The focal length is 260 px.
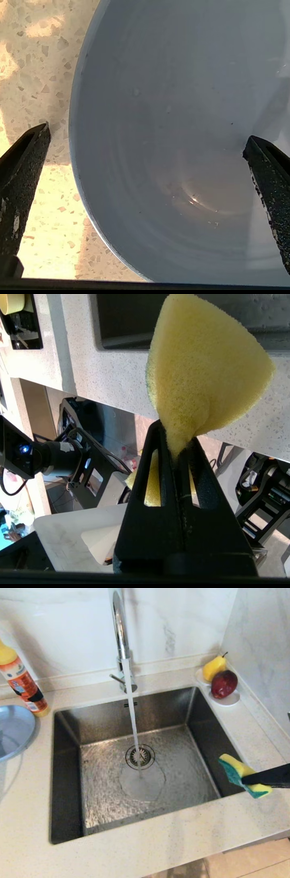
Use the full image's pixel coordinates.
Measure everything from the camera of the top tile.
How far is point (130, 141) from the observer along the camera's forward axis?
133 millimetres

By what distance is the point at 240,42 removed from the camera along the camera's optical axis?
0.411 ft

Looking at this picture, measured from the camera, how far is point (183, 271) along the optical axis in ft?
0.477

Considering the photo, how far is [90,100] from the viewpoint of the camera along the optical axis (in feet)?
0.379

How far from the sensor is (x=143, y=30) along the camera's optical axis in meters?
0.114

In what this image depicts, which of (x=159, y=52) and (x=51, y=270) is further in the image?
(x=51, y=270)

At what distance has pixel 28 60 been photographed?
0.118 metres

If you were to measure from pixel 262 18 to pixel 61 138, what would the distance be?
0.364ft

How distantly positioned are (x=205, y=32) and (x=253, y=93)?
40 mm

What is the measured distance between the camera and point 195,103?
134 mm

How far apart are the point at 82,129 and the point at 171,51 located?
0.178ft

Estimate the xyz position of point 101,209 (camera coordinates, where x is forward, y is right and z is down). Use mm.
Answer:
(130, -22, 32)

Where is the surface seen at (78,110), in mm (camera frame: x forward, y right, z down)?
(112, -29, -15)

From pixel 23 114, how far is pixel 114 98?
4.7 cm

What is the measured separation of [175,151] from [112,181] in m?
0.037

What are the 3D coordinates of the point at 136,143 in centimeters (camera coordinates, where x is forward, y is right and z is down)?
(13.5, -0.4, -0.1)

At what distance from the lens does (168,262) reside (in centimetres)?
14.5

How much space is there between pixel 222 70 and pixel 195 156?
4.6cm

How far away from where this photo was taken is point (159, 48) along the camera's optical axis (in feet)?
0.392
